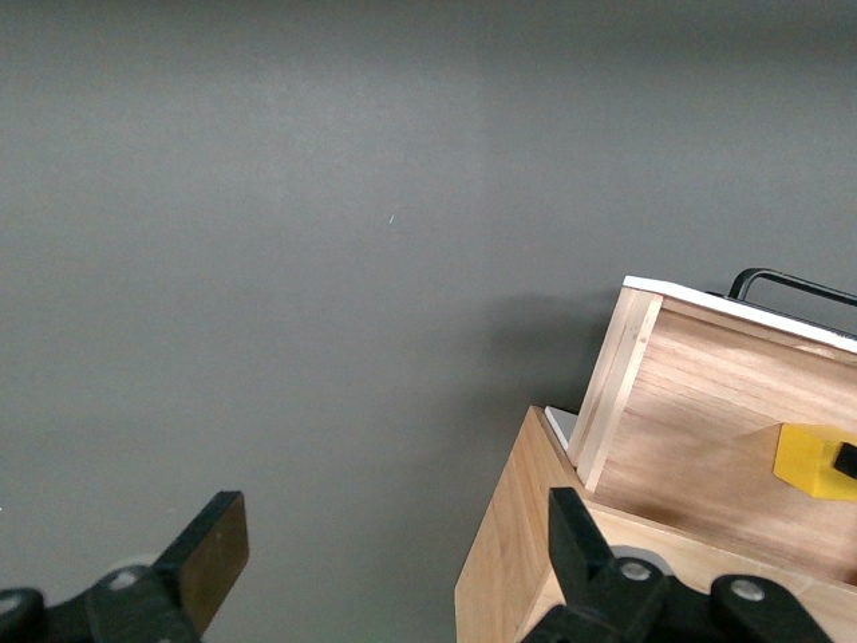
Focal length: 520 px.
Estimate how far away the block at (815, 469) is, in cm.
44.1
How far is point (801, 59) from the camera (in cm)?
50.5
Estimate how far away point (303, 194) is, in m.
0.540
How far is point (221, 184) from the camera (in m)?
0.538
